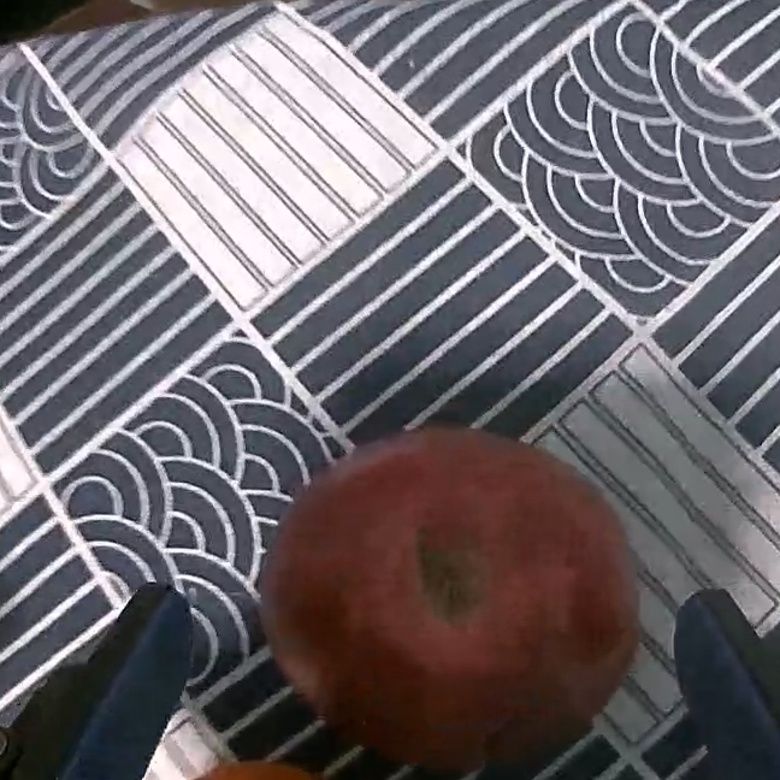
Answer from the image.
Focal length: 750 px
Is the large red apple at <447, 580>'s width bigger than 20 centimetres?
no

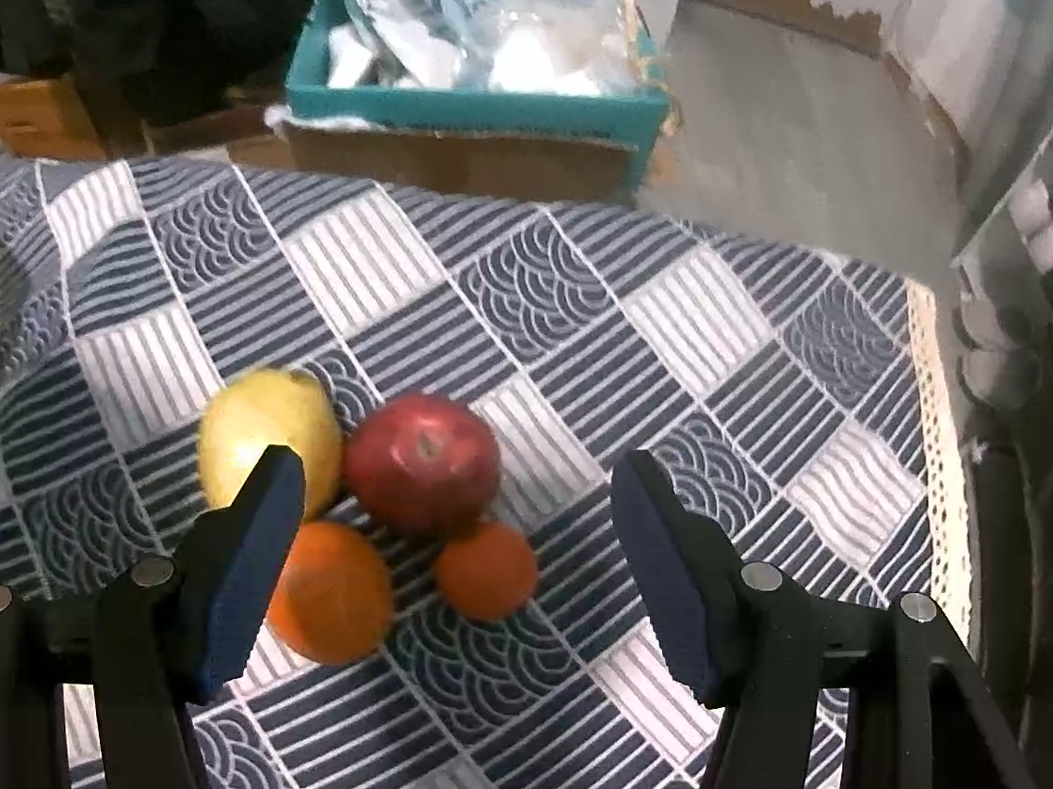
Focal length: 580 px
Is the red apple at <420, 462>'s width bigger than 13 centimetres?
no

